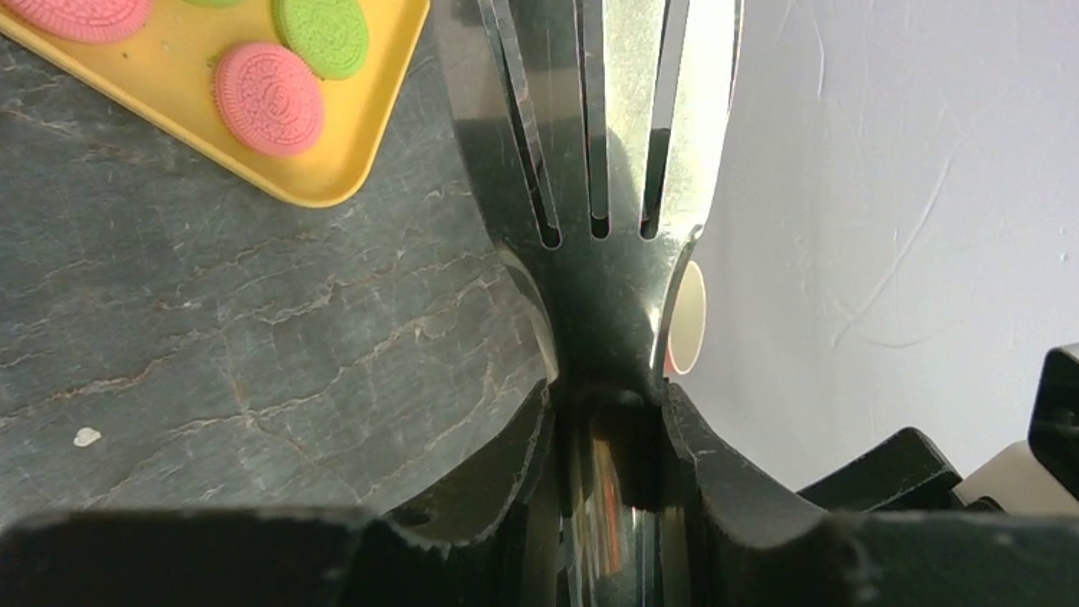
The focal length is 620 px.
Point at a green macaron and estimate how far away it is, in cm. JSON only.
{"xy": [315, 5], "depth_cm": 26.3}
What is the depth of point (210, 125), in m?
0.233
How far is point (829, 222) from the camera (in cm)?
58.5
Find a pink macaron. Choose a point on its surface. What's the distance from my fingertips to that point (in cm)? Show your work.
Where the fingertips would meet: at (611, 397), depth ~ 14.9 cm
Pink macaron: at (267, 88), depth ~ 24.7 cm
Ahead = object depth - fingertip depth = 24.7 - 14.9 = 9.8 cm
Right of the fingertips ~ -13.9 cm
Down from the fingertips ~ -11.1 cm
Distance = sqrt(ahead**2 + right**2 + down**2) = sqrt(9.8**2 + (-13.9)**2 + (-11.1)**2) = 20.3 cm
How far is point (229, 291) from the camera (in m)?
0.247
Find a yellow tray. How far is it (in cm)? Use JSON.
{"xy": [150, 69], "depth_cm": 21.4}
